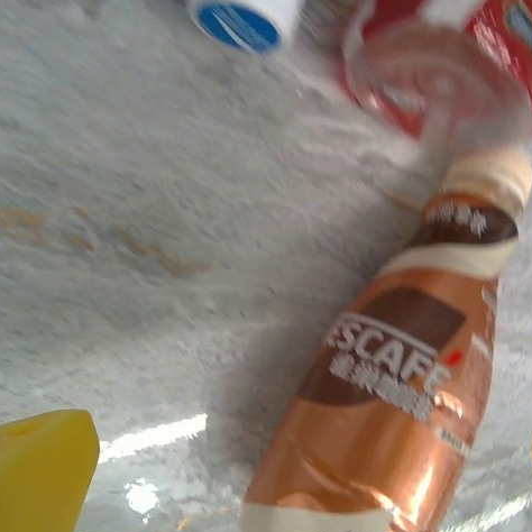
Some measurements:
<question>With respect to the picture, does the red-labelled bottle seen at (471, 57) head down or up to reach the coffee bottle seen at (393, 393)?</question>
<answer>down</answer>
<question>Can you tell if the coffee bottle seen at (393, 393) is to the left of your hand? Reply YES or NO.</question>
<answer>NO</answer>
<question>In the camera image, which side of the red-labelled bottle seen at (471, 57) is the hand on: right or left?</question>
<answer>left</answer>
